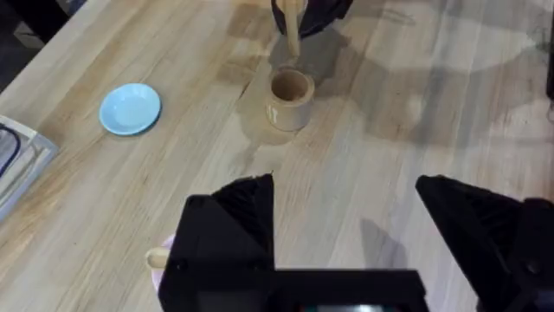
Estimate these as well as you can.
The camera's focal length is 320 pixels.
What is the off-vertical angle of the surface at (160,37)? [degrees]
90
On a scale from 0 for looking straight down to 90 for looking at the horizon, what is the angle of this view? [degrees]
25
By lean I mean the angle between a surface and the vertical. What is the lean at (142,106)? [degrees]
84
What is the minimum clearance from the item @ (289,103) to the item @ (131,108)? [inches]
5.6
